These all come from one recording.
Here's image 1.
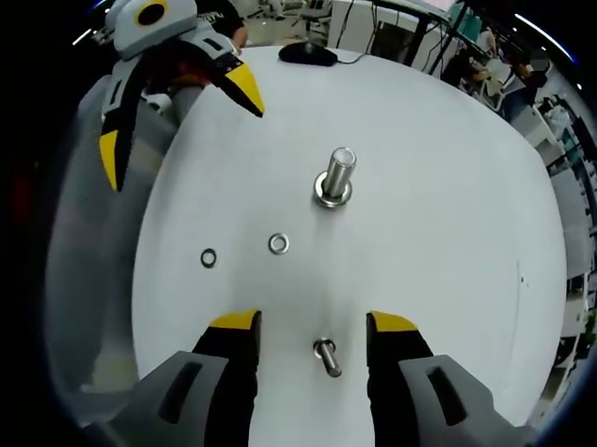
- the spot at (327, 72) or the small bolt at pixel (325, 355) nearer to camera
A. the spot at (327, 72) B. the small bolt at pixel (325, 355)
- B
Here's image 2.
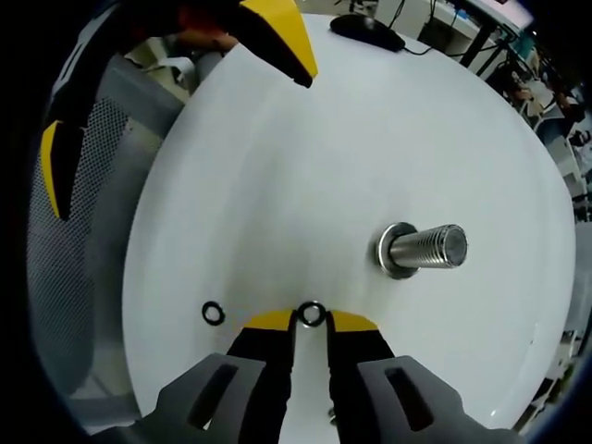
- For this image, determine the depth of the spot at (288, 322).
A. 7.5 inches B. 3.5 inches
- B
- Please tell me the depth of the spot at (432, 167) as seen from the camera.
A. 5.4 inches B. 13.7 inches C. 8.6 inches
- A
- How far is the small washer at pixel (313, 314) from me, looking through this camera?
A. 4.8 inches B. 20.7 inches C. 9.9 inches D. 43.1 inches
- A
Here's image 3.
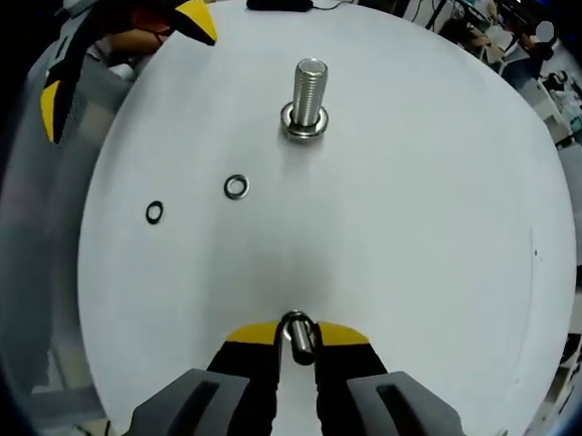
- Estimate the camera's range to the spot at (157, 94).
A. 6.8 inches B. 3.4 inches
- A
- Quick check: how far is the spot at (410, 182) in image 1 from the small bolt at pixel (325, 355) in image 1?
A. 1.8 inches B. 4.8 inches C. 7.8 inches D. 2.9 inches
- C
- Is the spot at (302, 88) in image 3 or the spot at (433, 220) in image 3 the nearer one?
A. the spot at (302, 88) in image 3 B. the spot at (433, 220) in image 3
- A
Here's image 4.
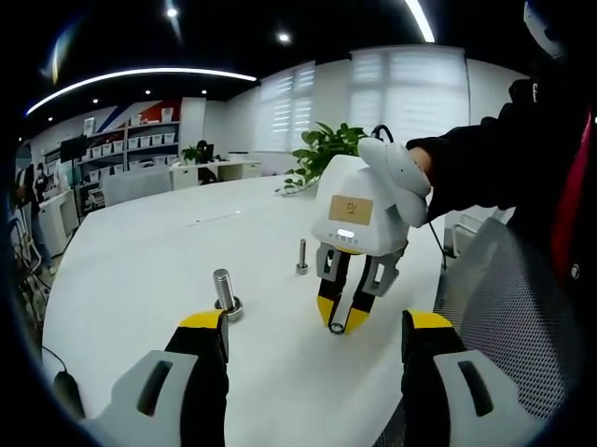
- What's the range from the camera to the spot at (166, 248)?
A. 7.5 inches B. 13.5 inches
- B
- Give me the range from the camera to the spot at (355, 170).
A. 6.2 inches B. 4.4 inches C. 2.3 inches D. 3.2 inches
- B
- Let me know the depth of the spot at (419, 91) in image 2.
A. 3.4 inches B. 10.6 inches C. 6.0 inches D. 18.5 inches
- C
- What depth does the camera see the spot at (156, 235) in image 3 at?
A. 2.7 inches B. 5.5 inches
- B
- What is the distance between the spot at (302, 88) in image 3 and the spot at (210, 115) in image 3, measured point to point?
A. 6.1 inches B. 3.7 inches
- B
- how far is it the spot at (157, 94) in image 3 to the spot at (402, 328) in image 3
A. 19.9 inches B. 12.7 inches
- B
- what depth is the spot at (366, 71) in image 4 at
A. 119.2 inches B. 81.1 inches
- B
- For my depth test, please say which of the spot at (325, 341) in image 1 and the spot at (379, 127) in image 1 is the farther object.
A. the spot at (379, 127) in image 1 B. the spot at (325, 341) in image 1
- A
